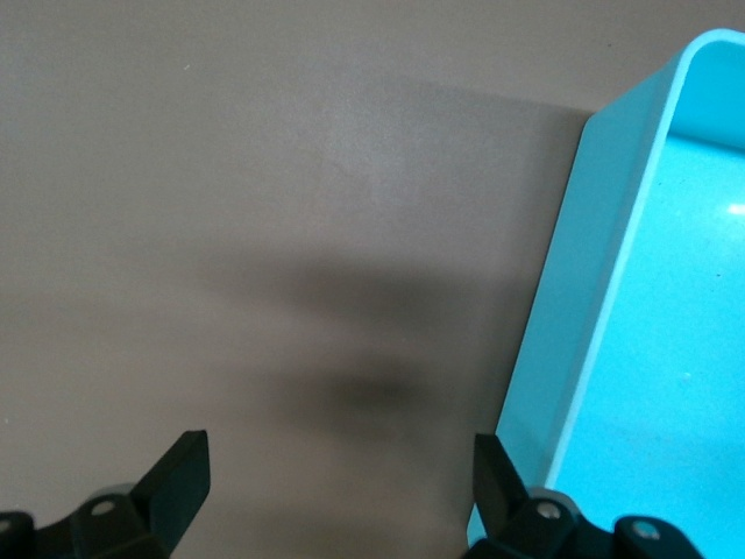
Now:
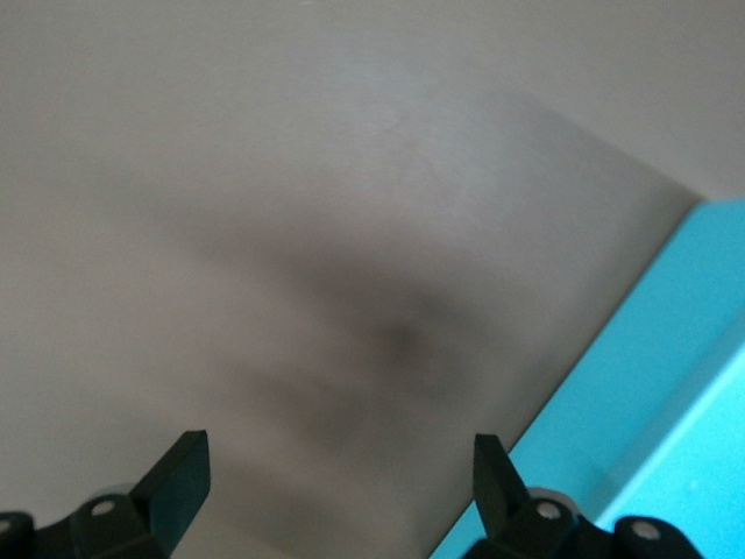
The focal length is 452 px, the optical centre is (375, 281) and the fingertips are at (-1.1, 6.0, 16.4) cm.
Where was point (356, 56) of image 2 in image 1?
[244, 96]
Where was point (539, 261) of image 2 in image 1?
[466, 217]
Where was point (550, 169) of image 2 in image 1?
[445, 134]
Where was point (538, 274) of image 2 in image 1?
[469, 229]
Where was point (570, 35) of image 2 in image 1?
[419, 14]
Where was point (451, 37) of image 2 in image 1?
[318, 53]
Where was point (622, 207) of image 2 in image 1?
[521, 144]
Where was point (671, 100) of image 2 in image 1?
[527, 38]
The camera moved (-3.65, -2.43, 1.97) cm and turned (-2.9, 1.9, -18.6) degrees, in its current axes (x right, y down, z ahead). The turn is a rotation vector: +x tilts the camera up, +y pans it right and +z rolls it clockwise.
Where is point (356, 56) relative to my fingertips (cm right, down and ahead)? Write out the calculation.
In image 1: (244, 96)
Lens distortion: small
Corrected for the turn = (244, 96) rotated by (2.9, -1.9, 18.6) degrees = (297, 31)
Shift in x = 297 − 356 = -59 px
Pixels from centre = 297 − 375 = -78 px
Depth = (focal length × move right − pixels from centre × move ahead) / shift = (452 × (-3.65) − (-78) × 1.97) / (-59) = (-1649.8 − (-153.66)) / (-59) = -1496.14 / (-59) = 25.4 cm
Right of the camera = (x − centre x) × depth / focal length = (356 − 375) × 25.4 / 452 = -1.1 cm
Down from the camera = (y − centre y) × depth / focal length = (56 − 281) × 25.4 / 452 = -12.6 cm
From the fingertips = (right, down, depth) − fingertips = (-1.1, -12.6, 25.4) − (-1.1, 6.0, 16.4) = (0.0, -18.6, 9.0) cm
Between the fingers? no
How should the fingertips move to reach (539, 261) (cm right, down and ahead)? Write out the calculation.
In image 1: (466, 217)
Lens distortion: small
Corrected for the turn = (466, 217) rotated by (2.9, -1.9, 18.6) degrees = (471, 224)
Shift in x = 471 − 539 = -68 px
Pixels from centre = 471 − 375 = 96 px
Depth = (focal length × move right − pixels from centre × move ahead) / shift = (452 × (-3.65) − 96 × 1.97) / (-68) = (-1649.8 − 189.12) / (-68) = -1838.92 / (-68) = 27.0 cm
Right of the camera = (x − centre x) × depth / focal length = (539 − 375) × 27.0 / 452 = 9.8 cm
Down from the camera = (y − centre y) × depth / focal length = (261 − 281) × 27.0 / 452 = -1.2 cm
From the fingertips = (right, down, depth) − fingertips = (9.8, -1.2, 27.0) − (-1.1, 6.0, 16.4) = (10.9, -7.2, 10.6) cm
Between the fingers? no
